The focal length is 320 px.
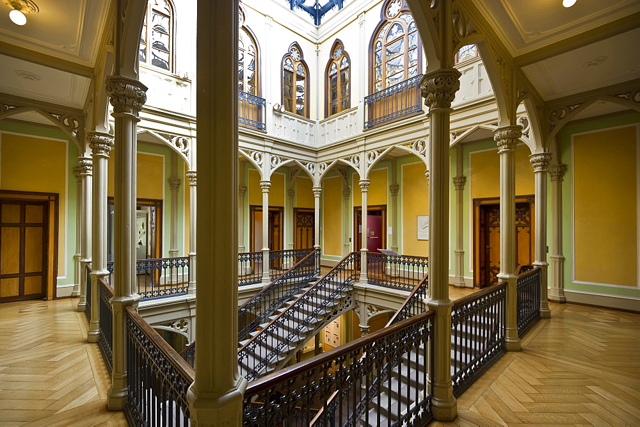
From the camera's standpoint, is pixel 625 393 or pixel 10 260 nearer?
pixel 625 393

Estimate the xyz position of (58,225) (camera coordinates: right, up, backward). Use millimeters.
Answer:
(-6809, -300, -8297)

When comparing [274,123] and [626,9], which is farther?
[274,123]

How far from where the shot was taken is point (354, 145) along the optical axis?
991 centimetres

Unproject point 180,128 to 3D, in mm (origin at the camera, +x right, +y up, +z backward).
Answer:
(-3482, 2113, -7969)

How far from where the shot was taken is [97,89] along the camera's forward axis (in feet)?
15.7

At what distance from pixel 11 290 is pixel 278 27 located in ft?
33.6

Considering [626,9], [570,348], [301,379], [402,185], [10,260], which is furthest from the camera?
[402,185]

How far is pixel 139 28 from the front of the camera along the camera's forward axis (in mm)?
3035

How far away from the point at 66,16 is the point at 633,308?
10879 mm

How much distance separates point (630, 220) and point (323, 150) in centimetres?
814

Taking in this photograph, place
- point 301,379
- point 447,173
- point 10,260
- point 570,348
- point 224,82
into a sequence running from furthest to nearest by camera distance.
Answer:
point 10,260 > point 570,348 > point 447,173 > point 301,379 > point 224,82

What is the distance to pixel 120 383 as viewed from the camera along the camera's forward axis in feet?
10.3

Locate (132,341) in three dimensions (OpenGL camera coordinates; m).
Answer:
(-1.82, -1.24, -3.08)

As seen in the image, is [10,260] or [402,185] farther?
[402,185]

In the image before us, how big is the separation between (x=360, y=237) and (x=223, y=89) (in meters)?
11.3

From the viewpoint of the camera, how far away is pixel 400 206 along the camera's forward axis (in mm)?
10984

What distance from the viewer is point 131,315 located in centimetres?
310

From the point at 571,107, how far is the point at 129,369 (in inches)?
308

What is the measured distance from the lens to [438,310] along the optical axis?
3107 millimetres

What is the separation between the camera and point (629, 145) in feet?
22.6

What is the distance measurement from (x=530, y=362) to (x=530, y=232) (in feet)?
17.1

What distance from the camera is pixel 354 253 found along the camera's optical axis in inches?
378
